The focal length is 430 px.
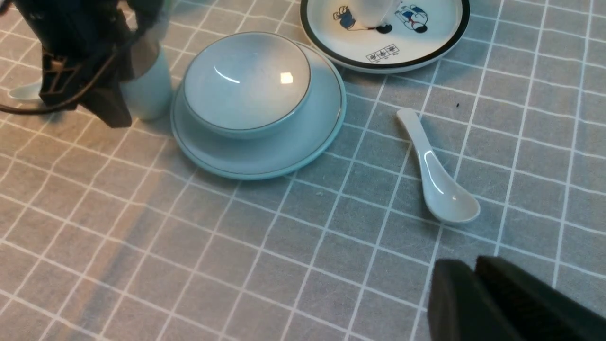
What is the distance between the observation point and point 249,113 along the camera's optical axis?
0.403m

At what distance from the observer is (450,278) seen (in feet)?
0.321

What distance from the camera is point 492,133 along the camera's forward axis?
430 millimetres

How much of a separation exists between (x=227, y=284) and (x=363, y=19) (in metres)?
0.324

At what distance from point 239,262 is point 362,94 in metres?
0.219

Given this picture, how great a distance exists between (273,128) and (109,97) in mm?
148

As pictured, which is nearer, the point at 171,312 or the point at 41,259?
the point at 171,312

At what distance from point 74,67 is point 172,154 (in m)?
0.125

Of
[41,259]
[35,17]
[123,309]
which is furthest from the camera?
[41,259]

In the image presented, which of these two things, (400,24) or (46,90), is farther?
(400,24)

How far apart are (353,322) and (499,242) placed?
0.146 m

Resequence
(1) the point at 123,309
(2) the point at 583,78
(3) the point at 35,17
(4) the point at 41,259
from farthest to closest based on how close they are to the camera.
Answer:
(2) the point at 583,78, (4) the point at 41,259, (1) the point at 123,309, (3) the point at 35,17

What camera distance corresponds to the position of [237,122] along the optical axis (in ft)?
1.304

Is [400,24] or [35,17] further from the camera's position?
[400,24]

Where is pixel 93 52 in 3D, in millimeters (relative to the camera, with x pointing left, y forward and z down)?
(181, 359, -105)

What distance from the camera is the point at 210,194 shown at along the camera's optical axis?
41.8 centimetres

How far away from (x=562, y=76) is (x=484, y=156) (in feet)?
0.448

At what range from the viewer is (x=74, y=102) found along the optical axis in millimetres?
348

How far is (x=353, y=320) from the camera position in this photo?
35.4 centimetres

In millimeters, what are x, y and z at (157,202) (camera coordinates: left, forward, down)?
(149, 417, 24)

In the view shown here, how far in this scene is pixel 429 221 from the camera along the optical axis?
0.390 m

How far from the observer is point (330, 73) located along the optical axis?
457 millimetres

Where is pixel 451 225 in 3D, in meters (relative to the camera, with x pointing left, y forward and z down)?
(-0.126, 0.387, 0.043)
